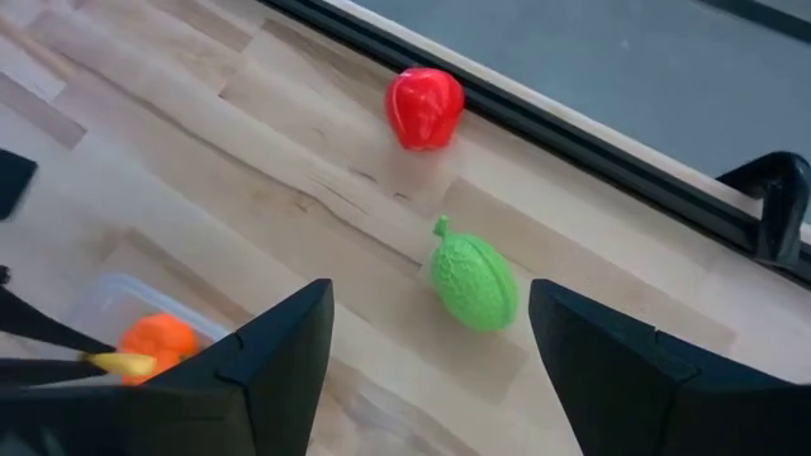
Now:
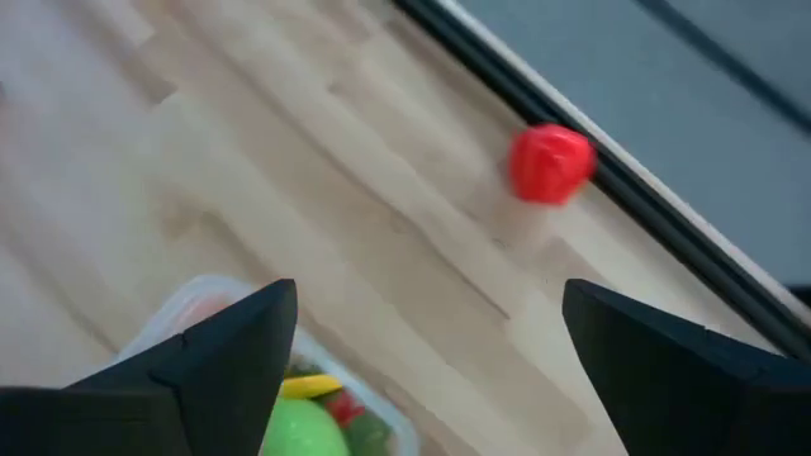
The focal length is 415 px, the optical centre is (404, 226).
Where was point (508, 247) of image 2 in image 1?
[409, 199]
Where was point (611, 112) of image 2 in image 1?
[587, 69]
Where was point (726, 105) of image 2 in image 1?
[708, 32]
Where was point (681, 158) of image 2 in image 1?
[671, 97]
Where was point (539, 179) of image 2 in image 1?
[415, 123]
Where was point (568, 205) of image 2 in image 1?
[458, 143]
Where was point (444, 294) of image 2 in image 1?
[353, 257]
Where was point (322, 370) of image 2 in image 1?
hidden
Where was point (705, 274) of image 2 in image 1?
[613, 178]
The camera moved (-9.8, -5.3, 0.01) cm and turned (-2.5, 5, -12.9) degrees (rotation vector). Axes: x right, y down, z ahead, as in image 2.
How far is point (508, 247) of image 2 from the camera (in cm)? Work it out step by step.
In image 1: (409, 199)
Lens distortion: small
Corrected for the turn = (409, 199) rotated by (2.5, -5, 12.9) degrees = (381, 179)
Disparity in x = 381 − 508 = -127 px
Pixels from centre = 381 − 404 = -23 px
Depth = (focal length × move right − pixels from centre × move ahead) ÷ disparity = (415 × (-9.8) − (-23) × 0.01) ÷ (-127) = (-4067 − (-0.23)) ÷ (-127) = -4066.77 ÷ (-127) = 32.0 cm
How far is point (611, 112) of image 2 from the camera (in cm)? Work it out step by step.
In image 1: (587, 69)
Lens distortion: small
Corrected for the turn = (587, 69) rotated by (2.5, -5, 12.9) degrees = (579, 95)
Disparity in x = 579 − 611 = -32 px
Pixels from centre = 579 − 404 = 175 px
Depth = (focal length × move right − pixels from centre × move ahead) ÷ disparity = (415 × (-9.8) − 175 × 0.01) ÷ (-32) = (-4067 − 1.75) ÷ (-32) = -4068.75 ÷ (-32) = 127.1 cm
